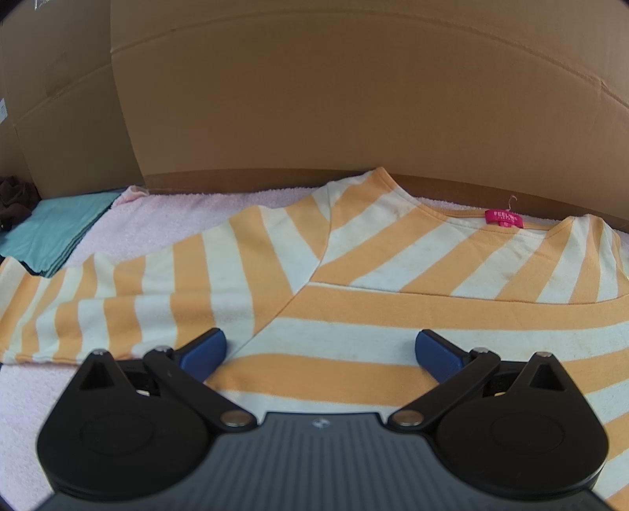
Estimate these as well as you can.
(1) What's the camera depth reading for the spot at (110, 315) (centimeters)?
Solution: around 14.2 centimetres
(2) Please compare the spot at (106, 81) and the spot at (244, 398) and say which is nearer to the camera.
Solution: the spot at (244, 398)
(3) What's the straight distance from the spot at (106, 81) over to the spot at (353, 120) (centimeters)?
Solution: around 27.5 centimetres
